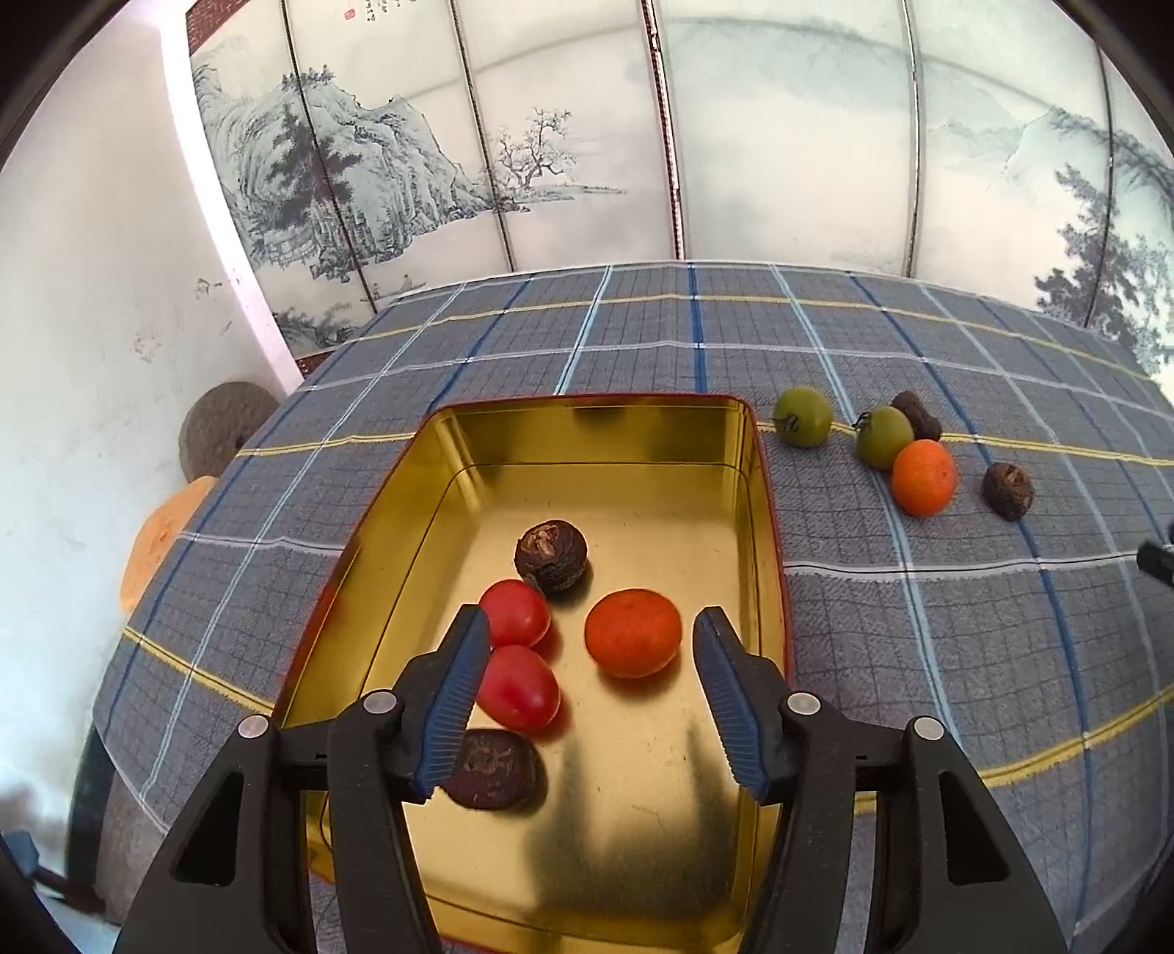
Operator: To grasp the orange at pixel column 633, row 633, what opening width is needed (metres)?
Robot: 0.037 metres
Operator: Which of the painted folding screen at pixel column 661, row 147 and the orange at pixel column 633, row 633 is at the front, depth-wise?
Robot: the orange
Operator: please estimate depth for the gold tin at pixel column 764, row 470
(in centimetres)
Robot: 17.4 centimetres
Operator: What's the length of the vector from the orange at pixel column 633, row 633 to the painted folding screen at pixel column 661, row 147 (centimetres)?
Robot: 86.4 centimetres
